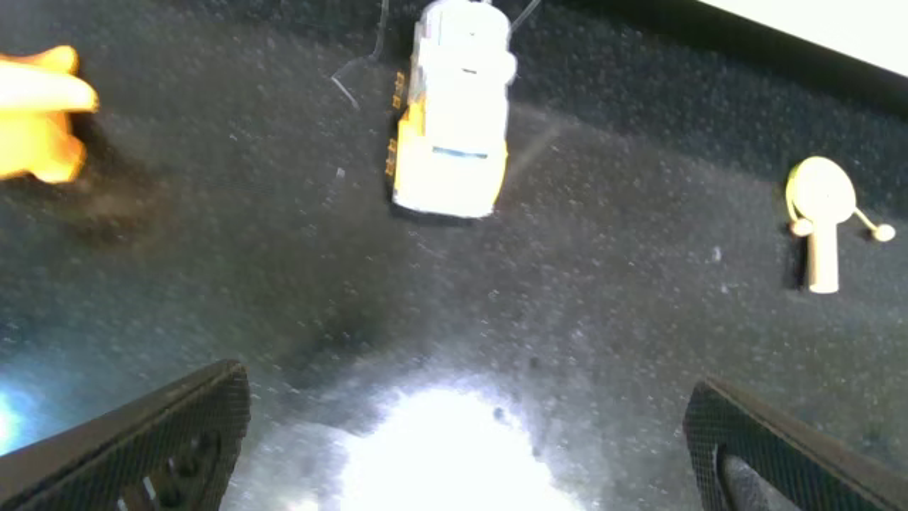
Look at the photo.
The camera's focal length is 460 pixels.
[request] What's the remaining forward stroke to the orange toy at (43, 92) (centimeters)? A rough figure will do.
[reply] 12 centimeters
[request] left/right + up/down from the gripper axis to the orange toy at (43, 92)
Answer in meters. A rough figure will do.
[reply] left: 0.17 meters, up: 0.05 meters
